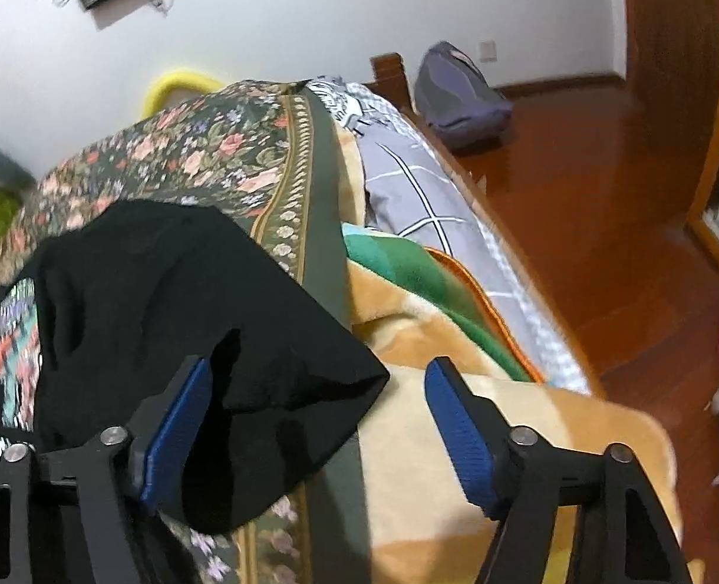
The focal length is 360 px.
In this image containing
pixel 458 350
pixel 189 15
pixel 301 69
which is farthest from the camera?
pixel 301 69

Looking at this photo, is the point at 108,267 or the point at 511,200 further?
the point at 511,200

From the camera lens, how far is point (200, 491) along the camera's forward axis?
143 millimetres

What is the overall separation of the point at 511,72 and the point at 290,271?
5.463ft

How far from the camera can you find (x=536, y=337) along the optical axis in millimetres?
299

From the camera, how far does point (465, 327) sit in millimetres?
216

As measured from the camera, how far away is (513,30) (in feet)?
3.862

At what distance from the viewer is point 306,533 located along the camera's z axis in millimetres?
133

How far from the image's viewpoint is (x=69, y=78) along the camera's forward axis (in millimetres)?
899

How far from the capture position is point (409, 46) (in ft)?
3.903

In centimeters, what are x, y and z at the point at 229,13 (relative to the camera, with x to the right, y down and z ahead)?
(-42.9, -98.6, 94.7)

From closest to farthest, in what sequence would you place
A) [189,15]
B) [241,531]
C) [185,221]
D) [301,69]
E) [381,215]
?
1. [241,531]
2. [185,221]
3. [381,215]
4. [189,15]
5. [301,69]

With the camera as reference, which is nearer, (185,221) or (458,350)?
(458,350)

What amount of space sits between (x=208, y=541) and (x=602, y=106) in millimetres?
1942

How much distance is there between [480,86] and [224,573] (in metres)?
1.356

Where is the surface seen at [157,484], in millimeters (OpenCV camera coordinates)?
(-41, 41, 60)

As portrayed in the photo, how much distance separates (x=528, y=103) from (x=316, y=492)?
1723 millimetres

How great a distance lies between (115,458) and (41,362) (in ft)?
0.693

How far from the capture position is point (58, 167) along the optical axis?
53.9 cm

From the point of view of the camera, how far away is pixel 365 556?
0.407ft

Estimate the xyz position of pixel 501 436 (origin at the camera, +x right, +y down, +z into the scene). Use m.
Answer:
(0.034, 0.034, 0.077)

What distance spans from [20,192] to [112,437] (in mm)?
1912

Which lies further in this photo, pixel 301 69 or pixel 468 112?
pixel 301 69
